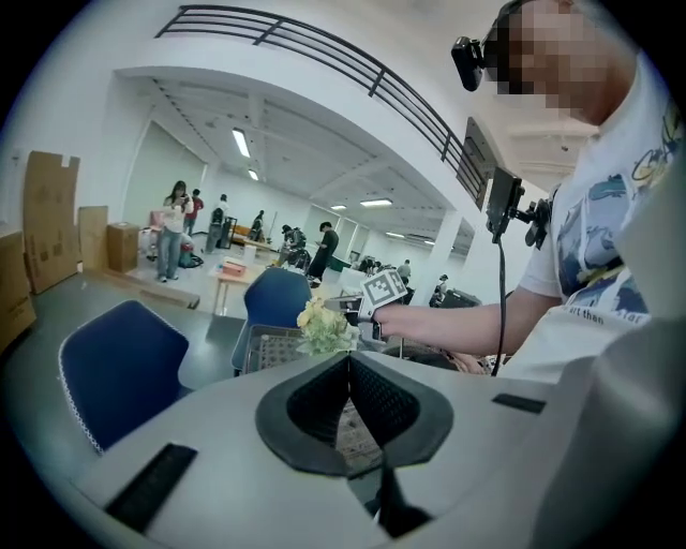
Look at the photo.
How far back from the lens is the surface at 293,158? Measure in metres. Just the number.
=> 3.24
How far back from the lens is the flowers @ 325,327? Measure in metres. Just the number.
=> 0.39
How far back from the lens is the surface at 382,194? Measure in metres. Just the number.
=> 3.89
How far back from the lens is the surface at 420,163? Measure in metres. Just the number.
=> 1.87
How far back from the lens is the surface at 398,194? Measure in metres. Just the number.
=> 3.54
